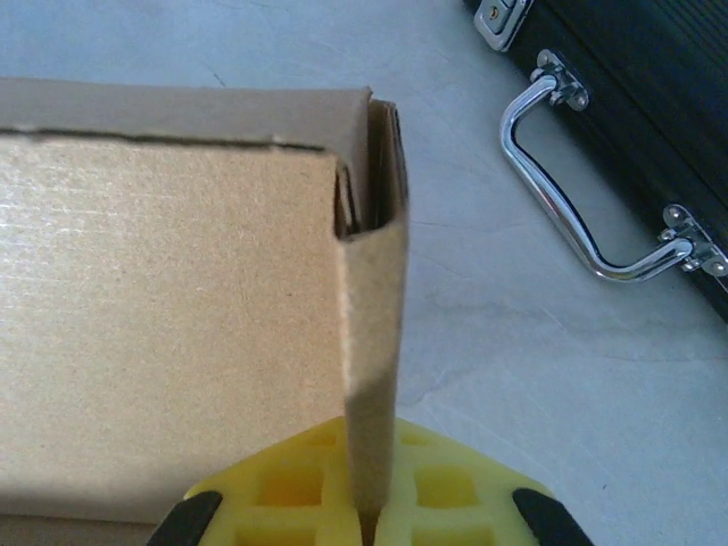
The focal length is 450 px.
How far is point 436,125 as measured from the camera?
9.09 inches

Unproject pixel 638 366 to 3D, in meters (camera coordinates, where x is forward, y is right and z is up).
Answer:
(0.196, 0.124, -0.041)

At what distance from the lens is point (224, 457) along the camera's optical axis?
0.124m

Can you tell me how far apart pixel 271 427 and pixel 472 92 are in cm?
20.4

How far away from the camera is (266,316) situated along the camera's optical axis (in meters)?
0.102

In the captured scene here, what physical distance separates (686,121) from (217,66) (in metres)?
0.215

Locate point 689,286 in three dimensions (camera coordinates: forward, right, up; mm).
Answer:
(212, 159, -6)

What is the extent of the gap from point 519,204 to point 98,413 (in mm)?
194

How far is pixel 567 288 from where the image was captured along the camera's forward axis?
0.676 ft

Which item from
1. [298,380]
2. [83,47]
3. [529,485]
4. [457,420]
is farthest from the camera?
[83,47]

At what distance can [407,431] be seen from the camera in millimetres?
82

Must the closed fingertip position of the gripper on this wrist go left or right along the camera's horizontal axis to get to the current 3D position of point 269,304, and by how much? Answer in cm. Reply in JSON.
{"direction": "left", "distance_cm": 2.1}

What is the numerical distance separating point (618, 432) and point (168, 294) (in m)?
0.184

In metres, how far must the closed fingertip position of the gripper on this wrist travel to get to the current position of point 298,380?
0.025

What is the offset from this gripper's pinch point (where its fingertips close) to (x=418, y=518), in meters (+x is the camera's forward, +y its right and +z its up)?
(-0.034, 0.006, 0.003)

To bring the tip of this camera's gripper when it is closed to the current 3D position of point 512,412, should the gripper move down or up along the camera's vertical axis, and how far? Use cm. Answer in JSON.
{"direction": "down", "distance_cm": 2.2}

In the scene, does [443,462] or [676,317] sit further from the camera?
[676,317]

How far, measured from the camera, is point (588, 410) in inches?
7.38

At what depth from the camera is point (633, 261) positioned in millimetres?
213

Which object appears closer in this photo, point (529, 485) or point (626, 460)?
point (529, 485)

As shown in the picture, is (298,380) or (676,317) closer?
(298,380)

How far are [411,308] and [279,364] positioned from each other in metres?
0.098

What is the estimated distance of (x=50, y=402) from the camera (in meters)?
0.118

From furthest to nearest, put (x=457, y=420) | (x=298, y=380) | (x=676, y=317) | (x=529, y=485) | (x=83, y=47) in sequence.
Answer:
(x=83, y=47) → (x=676, y=317) → (x=457, y=420) → (x=298, y=380) → (x=529, y=485)

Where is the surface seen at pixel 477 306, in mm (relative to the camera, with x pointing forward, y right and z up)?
(199, 53, -14)

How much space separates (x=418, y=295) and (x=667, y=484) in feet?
0.415

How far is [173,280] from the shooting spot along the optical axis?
9.8 centimetres
